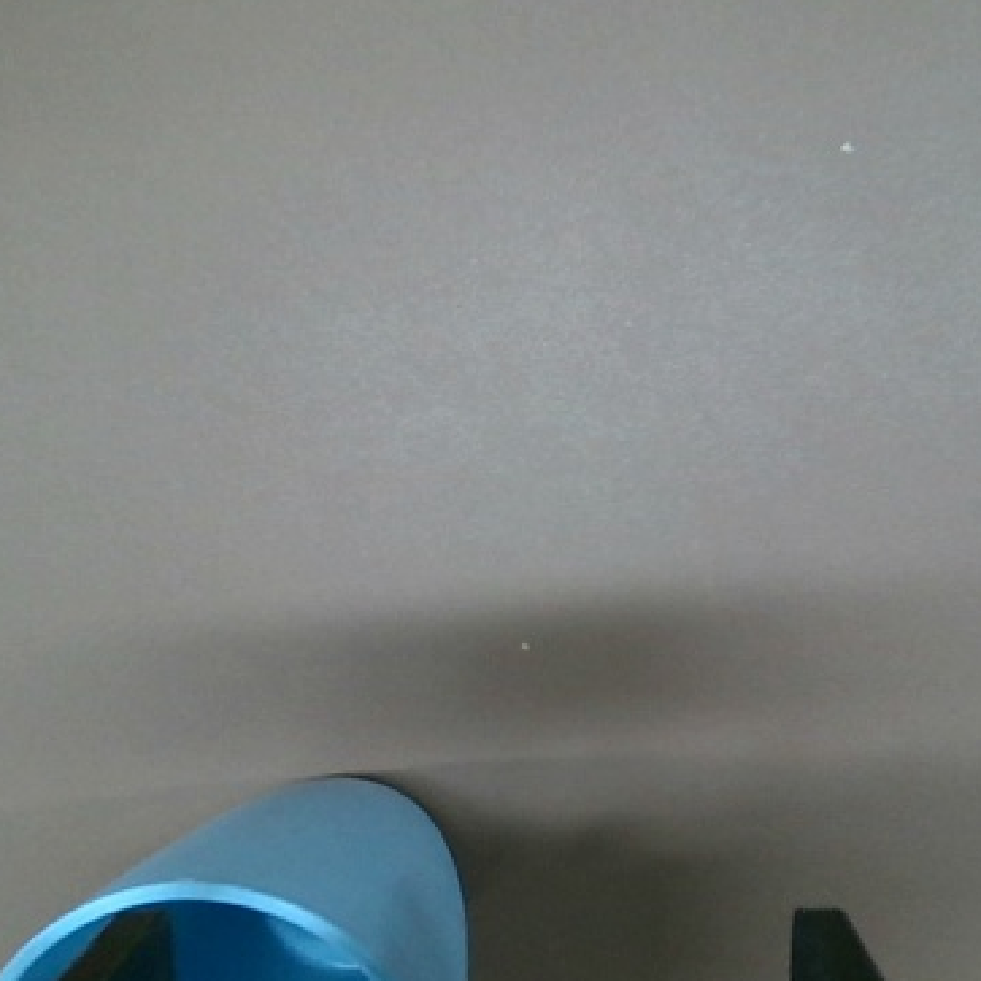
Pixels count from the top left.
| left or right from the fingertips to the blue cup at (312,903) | left |
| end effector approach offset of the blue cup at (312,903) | 0.6 centimeters |
